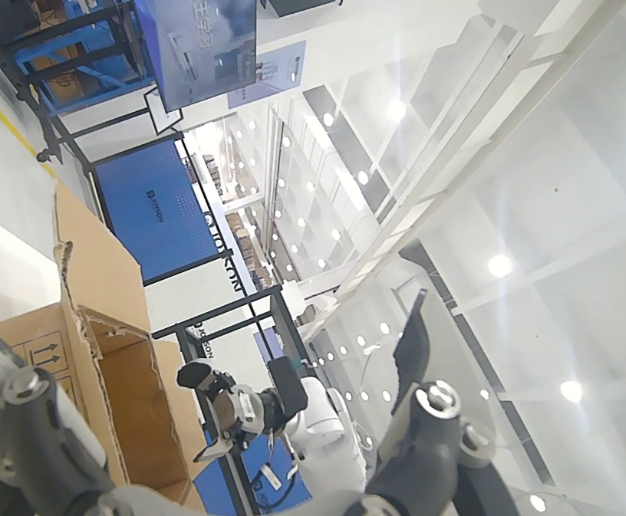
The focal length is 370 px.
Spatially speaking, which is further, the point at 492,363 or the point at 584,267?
the point at 492,363

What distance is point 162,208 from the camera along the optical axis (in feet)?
11.689

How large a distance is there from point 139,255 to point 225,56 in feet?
6.352

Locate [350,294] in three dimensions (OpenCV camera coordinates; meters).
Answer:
(0.660, 0.658, 6.889)

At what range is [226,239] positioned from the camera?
3.731m

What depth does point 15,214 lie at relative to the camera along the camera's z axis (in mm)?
1798

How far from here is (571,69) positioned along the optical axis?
185.73 inches

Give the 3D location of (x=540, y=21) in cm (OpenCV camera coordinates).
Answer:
(225.5, -234.8, 405.3)

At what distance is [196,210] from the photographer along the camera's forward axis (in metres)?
3.601

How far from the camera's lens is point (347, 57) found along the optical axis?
12.966 feet

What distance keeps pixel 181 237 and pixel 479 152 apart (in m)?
4.061

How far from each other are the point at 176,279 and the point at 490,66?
4.292 metres

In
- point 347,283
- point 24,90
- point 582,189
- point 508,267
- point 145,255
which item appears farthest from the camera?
point 347,283

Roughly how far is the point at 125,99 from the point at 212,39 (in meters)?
1.085

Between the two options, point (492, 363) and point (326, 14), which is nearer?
point (326, 14)

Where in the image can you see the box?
(109,328)

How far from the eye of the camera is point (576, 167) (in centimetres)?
475.2

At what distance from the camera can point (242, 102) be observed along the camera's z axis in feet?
12.278
